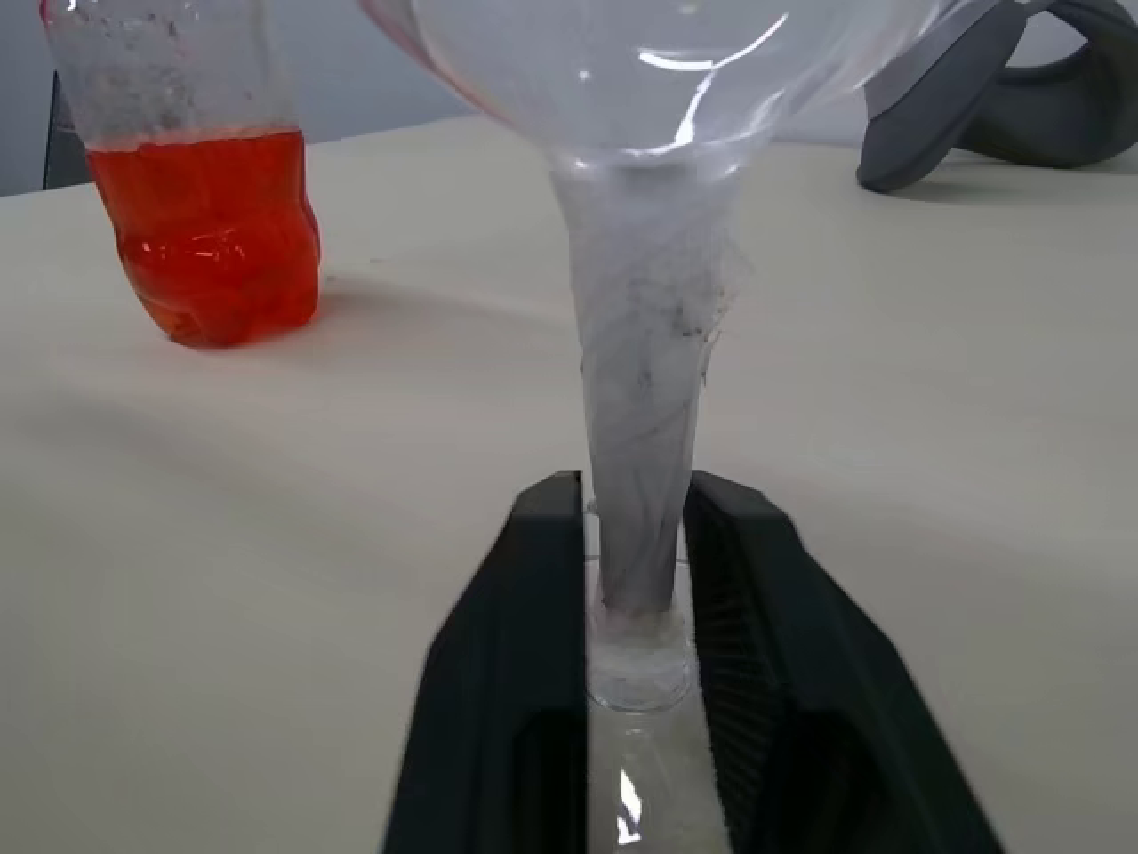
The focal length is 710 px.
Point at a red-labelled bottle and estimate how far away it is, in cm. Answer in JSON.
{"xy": [180, 102], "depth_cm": 22.5}
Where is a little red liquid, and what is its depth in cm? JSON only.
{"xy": [210, 214], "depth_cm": 23.8}
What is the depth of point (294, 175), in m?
0.257
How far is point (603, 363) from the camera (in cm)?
7.5
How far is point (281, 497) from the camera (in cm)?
17.5
